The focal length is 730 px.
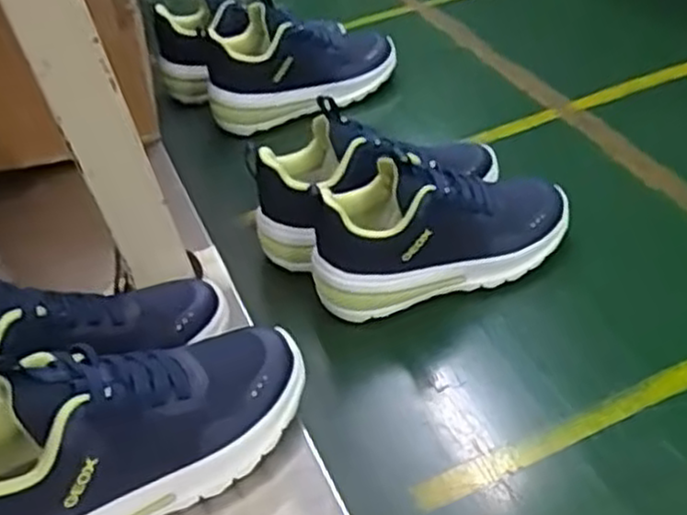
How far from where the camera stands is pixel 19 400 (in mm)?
366

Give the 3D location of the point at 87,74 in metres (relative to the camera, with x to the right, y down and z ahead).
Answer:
(-0.143, -0.102, 0.465)

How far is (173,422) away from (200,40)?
53.7 cm

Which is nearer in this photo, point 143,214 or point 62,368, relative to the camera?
point 62,368

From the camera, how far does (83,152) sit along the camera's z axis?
0.494 meters

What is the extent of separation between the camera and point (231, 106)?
2.623 feet

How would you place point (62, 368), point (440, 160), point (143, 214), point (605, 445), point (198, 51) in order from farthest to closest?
point (198, 51) → point (440, 160) → point (143, 214) → point (605, 445) → point (62, 368)

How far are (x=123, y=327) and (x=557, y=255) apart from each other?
0.326 metres

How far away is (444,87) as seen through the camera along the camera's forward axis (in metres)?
0.844

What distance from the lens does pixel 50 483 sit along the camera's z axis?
37.2cm

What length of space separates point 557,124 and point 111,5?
419 millimetres

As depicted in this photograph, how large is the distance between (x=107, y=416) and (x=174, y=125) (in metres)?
0.572

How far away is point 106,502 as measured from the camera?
1.289 feet

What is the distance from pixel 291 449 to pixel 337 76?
0.480m

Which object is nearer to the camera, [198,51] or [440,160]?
[440,160]

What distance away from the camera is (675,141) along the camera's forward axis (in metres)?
0.943

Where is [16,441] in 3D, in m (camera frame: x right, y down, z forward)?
(-0.171, 0.099, 0.407)

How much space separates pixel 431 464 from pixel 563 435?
8.8cm

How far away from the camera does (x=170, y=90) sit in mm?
878

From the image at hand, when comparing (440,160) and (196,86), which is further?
(196,86)

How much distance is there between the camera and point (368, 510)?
0.446 meters

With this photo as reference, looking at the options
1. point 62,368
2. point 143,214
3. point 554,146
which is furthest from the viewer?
point 554,146

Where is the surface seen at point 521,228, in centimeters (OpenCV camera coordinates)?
(13.9, -2.2, 56.2)
